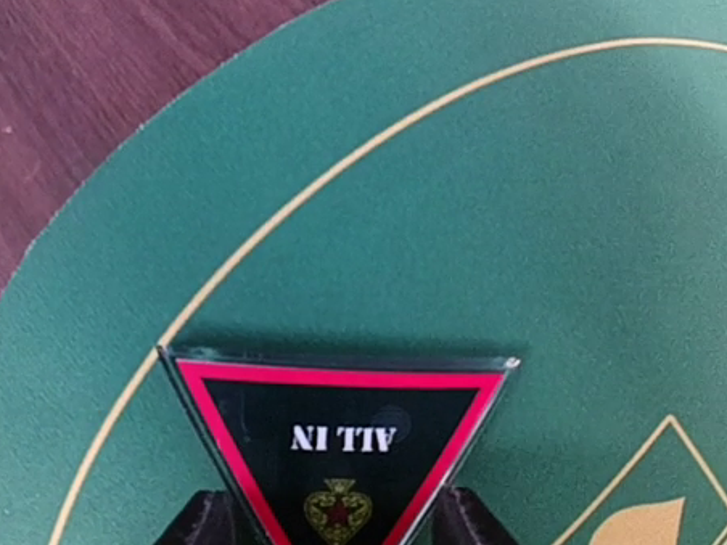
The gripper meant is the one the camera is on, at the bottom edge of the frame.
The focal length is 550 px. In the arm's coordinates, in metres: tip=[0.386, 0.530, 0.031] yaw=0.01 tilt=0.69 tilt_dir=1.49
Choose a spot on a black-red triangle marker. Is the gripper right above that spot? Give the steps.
Black-red triangle marker: at (336, 450)
Spot straight below the gripper: (333, 518)
Gap right in the picture ≈ 0.000 m
Gap up in the picture ≈ 0.013 m
Picture right, in the arm's axes = (cos(yaw), sin(yaw)) = (cos(0.01), sin(0.01)) = (1.000, 0.010)
Picture up, in the arm's axes = (-sin(yaw), cos(yaw)) = (-0.010, 1.000)
Move = gap right · picture right + gap up · picture up = 0.000 · (1.000, 0.010) + 0.013 · (-0.010, 1.000) = (0.000, 0.013) m
Goal = tip + move = (0.386, 0.530) + (0.000, 0.013) = (0.386, 0.543) m
Length of the move = √(0.000² + 0.013²) = 0.013 m
Lined up (within 0.02 m)? 0.013 < 0.02, so yes
